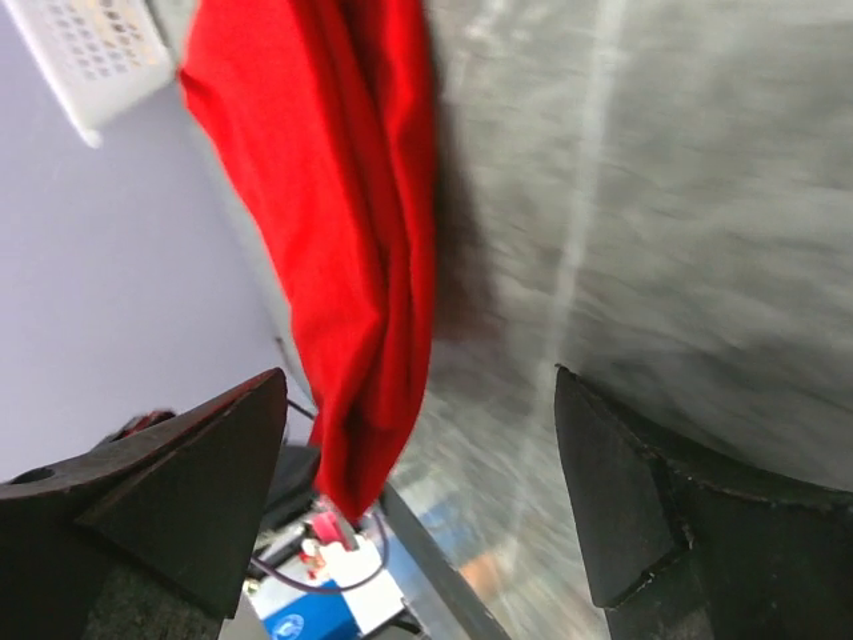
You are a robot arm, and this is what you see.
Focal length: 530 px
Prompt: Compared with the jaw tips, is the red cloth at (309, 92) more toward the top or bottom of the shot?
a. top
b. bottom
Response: a. top

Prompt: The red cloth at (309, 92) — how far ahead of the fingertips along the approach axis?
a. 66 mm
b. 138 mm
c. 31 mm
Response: a. 66 mm

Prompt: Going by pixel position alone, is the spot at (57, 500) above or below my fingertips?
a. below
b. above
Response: a. below

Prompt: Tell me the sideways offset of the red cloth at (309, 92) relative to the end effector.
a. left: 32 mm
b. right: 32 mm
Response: a. left: 32 mm

